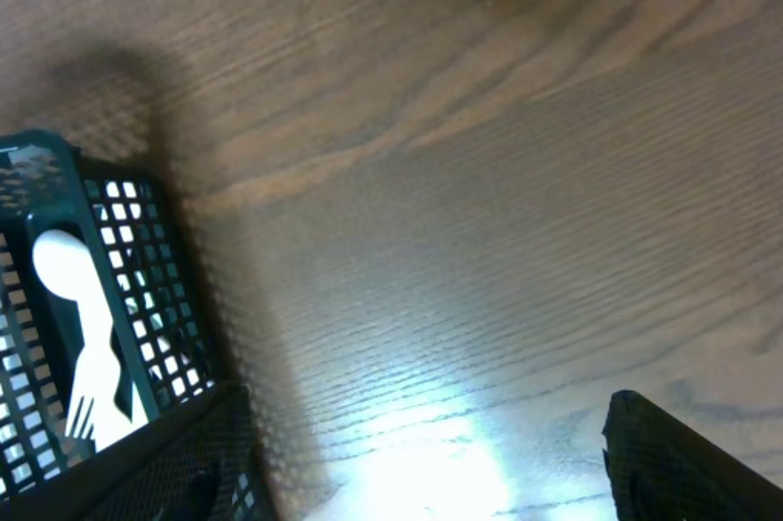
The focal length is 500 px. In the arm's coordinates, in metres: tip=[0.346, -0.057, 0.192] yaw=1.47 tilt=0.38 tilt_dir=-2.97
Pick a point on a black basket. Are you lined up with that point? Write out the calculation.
Black basket: pixel (20, 188)
Going straight down, the gripper lands at: (462, 278)
Error right in the image ≈ -0.246 m
Error up in the image ≈ 0.051 m
Image right, in the arm's axes = (cos(yaw), sin(yaw)) = (cos(1.47), sin(1.47)) = (0.101, 0.995)
Image up, in the arm's axes = (-sin(yaw), cos(yaw)) = (-0.995, 0.101)
Move = error right × image right + error up × image up = -0.246 × (0.101, 0.995) + 0.051 × (-0.995, 0.101) = (-0.076, -0.240) m
New position = tip + move = (0.346, -0.057) + (-0.076, -0.240) = (0.270, -0.297) m
Length of the move = √((-0.076)² + (-0.240)²) = 0.252 m
Lined up (within 0.02 m)? 0.252 ≥ 0.02, so no
